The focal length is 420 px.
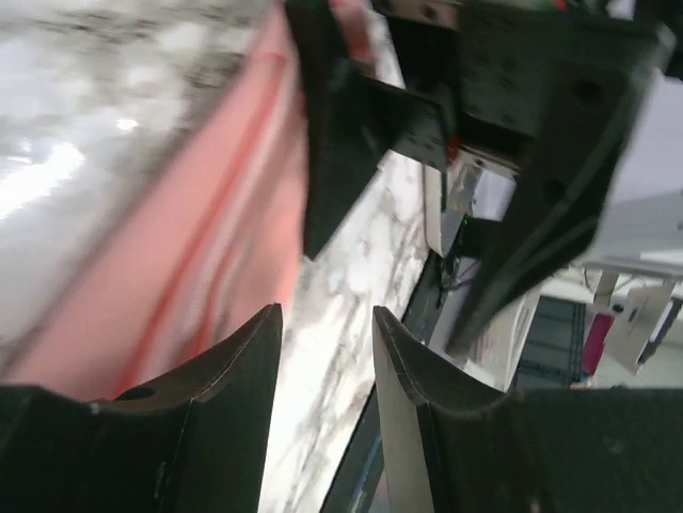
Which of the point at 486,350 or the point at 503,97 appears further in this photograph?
the point at 486,350

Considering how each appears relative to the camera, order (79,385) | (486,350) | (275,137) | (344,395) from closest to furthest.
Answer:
(79,385), (275,137), (344,395), (486,350)

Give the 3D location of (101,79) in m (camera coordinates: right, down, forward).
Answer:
(-0.067, -0.050, 0.114)

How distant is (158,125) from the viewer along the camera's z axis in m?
0.133

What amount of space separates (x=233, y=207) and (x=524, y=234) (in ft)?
0.360

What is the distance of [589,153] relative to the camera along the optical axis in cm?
12.0

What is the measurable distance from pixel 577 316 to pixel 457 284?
2510mm

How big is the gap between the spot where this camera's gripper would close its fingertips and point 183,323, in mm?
54

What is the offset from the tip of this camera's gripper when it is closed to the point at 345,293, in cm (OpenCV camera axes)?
(0.7, 0.3, 14.4)

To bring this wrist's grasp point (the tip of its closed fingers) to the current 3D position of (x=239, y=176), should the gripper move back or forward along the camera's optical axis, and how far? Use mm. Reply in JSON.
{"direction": "forward", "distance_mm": 19}

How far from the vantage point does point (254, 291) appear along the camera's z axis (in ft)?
0.618

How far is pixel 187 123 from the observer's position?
0.469ft

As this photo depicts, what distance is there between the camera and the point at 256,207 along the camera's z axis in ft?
0.588

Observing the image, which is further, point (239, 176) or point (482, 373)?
point (482, 373)

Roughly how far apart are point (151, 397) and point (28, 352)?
64 millimetres

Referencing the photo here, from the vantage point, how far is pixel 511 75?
14.0 centimetres

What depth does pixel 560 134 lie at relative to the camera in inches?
4.82

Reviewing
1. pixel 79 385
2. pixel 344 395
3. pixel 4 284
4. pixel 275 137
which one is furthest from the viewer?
pixel 344 395

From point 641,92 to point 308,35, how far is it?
12.0 cm

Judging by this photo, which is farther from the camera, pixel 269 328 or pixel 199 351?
pixel 199 351

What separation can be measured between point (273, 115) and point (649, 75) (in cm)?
13.0

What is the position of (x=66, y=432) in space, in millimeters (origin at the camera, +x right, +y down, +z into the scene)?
(-25, 16, 38)

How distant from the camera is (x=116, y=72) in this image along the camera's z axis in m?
0.117

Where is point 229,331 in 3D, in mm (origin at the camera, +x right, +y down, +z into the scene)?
(-49, 30, 178)

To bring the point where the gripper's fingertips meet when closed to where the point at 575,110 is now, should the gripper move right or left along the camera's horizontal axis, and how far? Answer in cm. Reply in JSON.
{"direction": "right", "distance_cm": 7.1}

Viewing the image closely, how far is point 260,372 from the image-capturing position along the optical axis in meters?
0.104

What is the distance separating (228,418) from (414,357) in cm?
4.1
